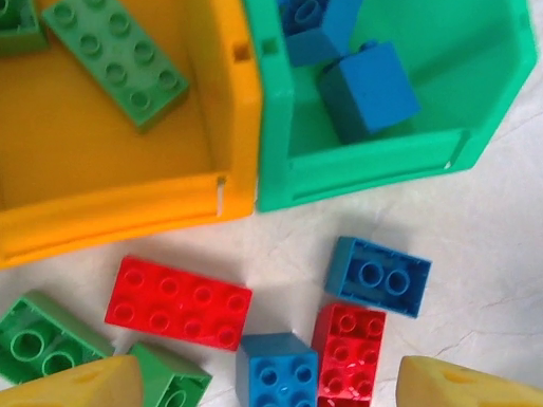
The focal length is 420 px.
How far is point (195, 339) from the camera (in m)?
0.196
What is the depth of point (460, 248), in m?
0.252
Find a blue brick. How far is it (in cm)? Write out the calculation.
Pixel: (368, 93)
Opposite edges: (328, 110), (405, 72)
Size in the image = √((405 - 328)² + (110 - 72)²) = 86 px
True size ≈ 4.2 cm
Depth = focal length × true size / size in the image = 420 × 4.2 / 86 = 20.5 cm
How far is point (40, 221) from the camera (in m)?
0.157
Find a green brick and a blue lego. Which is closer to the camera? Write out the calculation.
Green brick: pixel (90, 20), depth ≈ 18.3 cm
Blue lego: pixel (370, 274), depth ≈ 22.0 cm
Depths: 18.3 < 22.0
Closer to the camera: green brick
